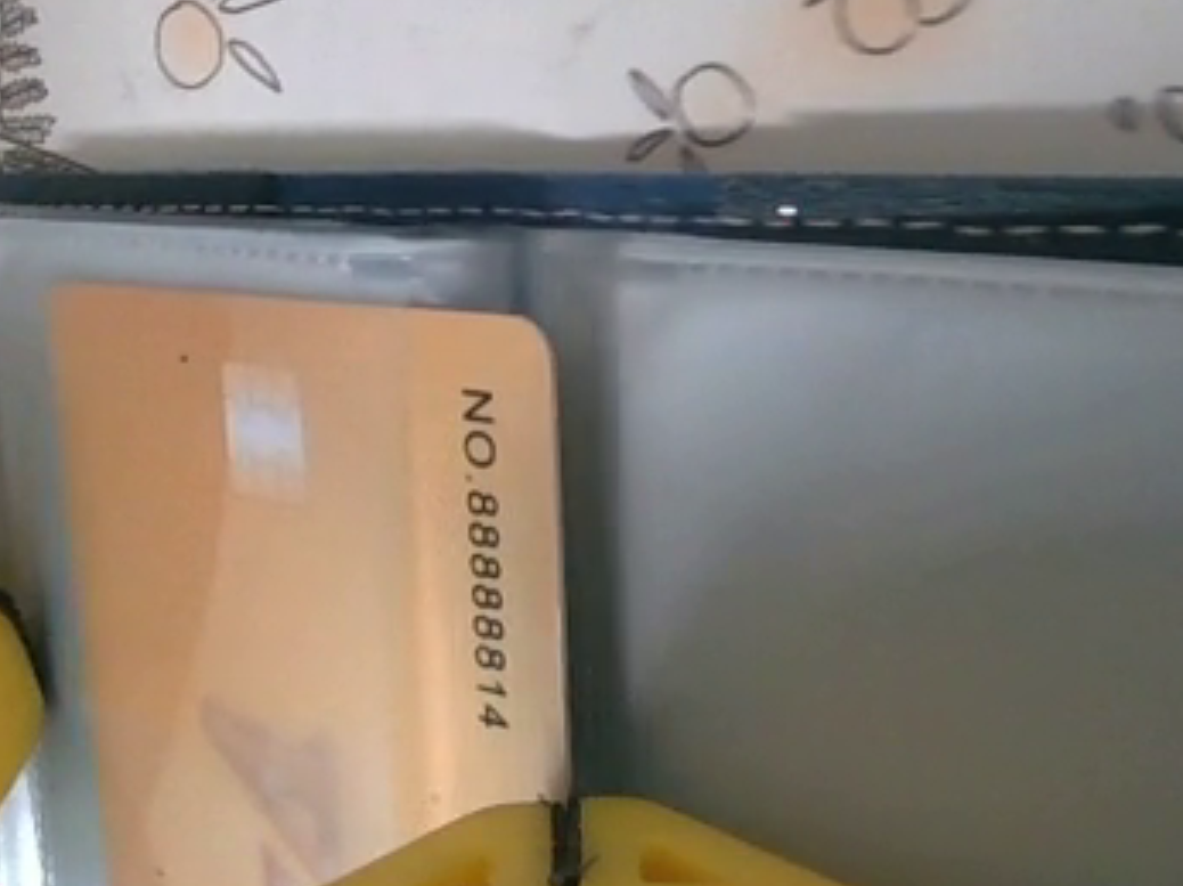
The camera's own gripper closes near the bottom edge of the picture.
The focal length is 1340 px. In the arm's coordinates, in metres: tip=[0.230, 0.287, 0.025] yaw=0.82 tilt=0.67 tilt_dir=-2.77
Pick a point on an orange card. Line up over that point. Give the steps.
Orange card: pixel (299, 603)
Where the gripper would land: (619, 826)
Error right in the picture ≈ -0.026 m
Error up in the picture ≈ 0.014 m
Picture right, in the arm's axes = (cos(yaw), sin(yaw)) = (cos(0.82), sin(0.82)) = (0.682, 0.731)
Picture up, in the arm's axes = (-sin(yaw), cos(yaw)) = (-0.731, 0.682)
Move = error right × picture right + error up × picture up = -0.026 × (0.682, 0.731) + 0.014 × (-0.731, 0.682) = (-0.028, -0.009) m
Target = tip + move = (0.230, 0.287) + (-0.028, -0.009) = (0.202, 0.278) m
Distance to move = √((-0.028)² + (-0.009)²) = 0.029 m
Lined up to begin with (within 0.02 m)? 0.029 ≥ 0.02, so no
